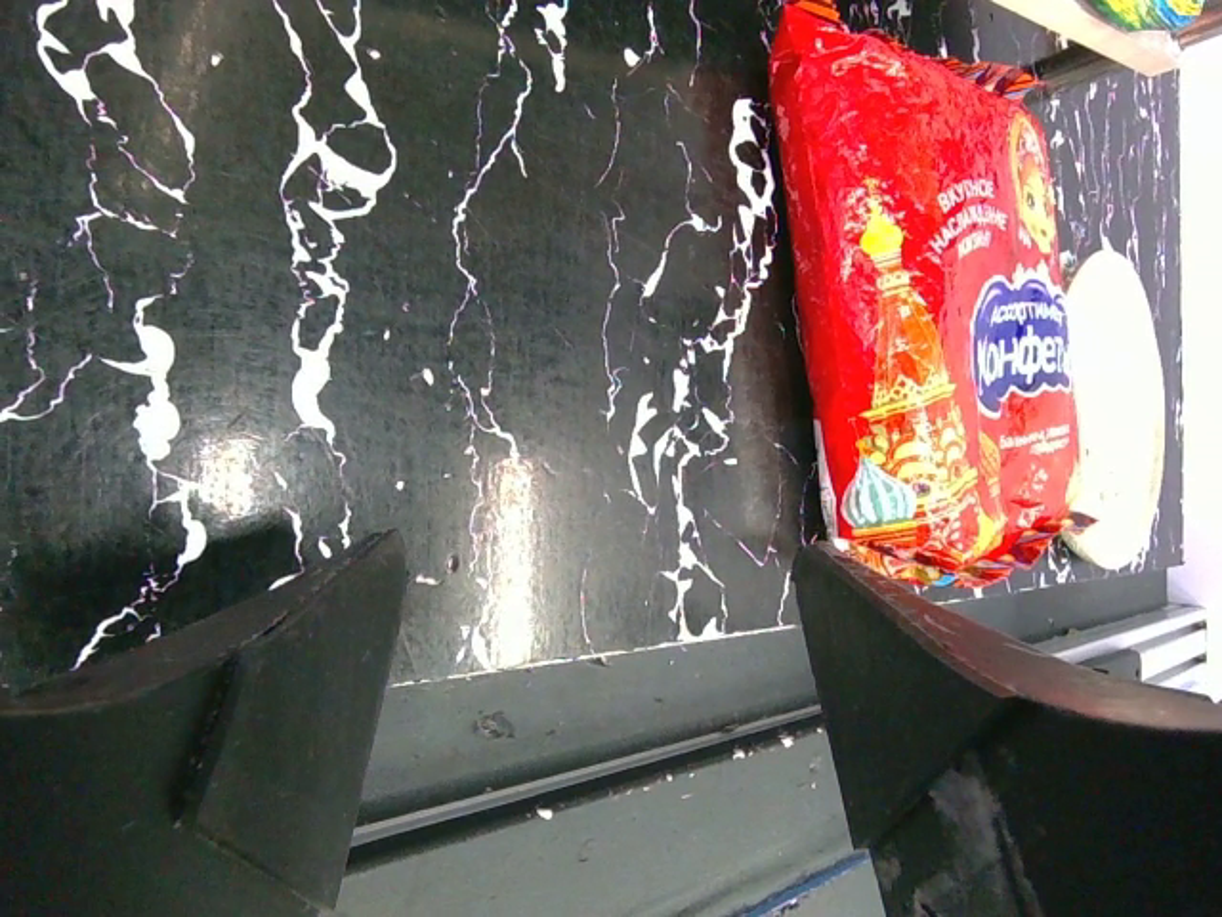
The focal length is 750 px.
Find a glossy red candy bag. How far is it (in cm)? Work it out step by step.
Pixel: (919, 180)
Endpoints: (900, 46), (967, 583)
Size in the image = √((967 − 900)² + (583 − 46)²) = 541 px
Actual size ≈ 21.2 cm
Depth = focal length × actual size ÷ size in the image = 750 × 21.2 ÷ 541 = 29.4 cm
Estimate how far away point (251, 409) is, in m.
0.171
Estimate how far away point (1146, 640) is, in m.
0.573
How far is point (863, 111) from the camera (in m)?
0.266
